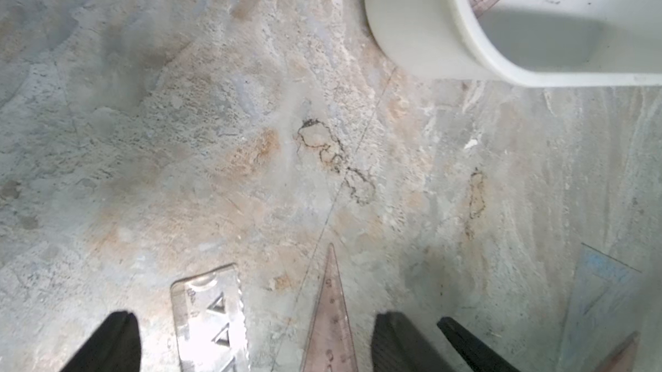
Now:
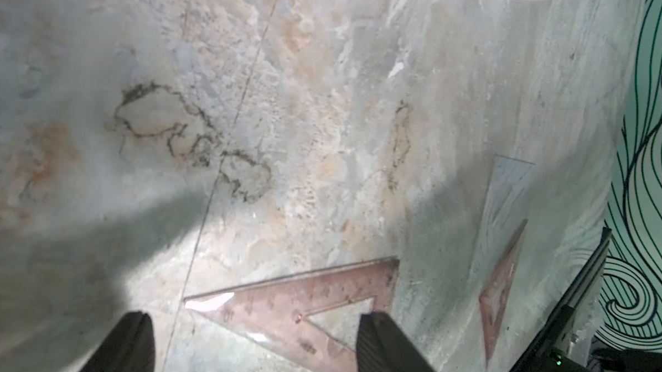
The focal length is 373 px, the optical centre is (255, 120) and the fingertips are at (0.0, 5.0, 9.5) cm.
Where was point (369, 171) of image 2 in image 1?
[448, 214]
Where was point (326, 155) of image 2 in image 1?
[414, 190]
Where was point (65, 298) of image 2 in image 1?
[261, 221]
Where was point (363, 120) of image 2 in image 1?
[443, 174]
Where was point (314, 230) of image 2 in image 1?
[403, 242]
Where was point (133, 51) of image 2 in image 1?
[310, 102]
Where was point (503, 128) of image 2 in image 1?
[589, 220]
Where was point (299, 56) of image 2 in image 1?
[398, 121]
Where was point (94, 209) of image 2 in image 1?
[281, 177]
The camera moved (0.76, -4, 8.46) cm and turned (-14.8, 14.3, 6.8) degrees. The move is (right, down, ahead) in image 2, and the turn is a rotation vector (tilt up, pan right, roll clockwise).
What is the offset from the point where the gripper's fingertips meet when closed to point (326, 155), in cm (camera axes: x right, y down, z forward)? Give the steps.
In image 1: (414, 190)
Lens distortion: small
Without the rotation = (414, 190) rotated by (14.8, -14.3, -6.8) degrees = (313, 79)
Shift in y = 79 − 155 = -76 px
Pixels from centre = 79 − 120 = -41 px
Depth = (focal length × move down − pixels from centre × move ahead) / shift = (373 × (-4) − (-41) × 8.46) / (-76) = (-1492 − (-346.86)) / (-76) = -1145.14 / (-76) = 15.1 cm
Right of the camera = (x − centre x) × depth / focal length = (326 − 255) × 15.1 / 373 = 2.9 cm
Down from the camera = (y − centre y) × depth / focal length = (155 − 120) × 15.1 / 373 = 1.4 cm
From the fingertips = (right, down, depth) − fingertips = (2.9, 1.4, 15.1) − (0.0, 5.0, 9.5) = (2.9, -3.6, 5.6) cm
Between the fingers? no
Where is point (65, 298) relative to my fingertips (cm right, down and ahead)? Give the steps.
In image 1: (261, 221)
Lens distortion: small
Without the rotation = (261, 221) rotated by (14.8, -14.3, -6.8) degrees = (174, 127)
Shift in y = 127 − 298 = -171 px
Pixels from centre = 127 − 120 = 7 px
Depth = (focal length × move down − pixels from centre × move ahead) / shift = (373 × (-4) − 7 × 8.46) / (-171) = (-1492 − 59.22) / (-171) = -1551.22 / (-171) = 9.1 cm
Right of the camera ≈ -4.6 cm
Down from the camera ≈ 4.0 cm
From the fingertips = (right, down, depth) − fingertips = (-4.6, 4.0, 9.1) − (0.0, 5.0, 9.5) = (-4.6, -1.0, -0.4) cm
Between the fingers? maybe
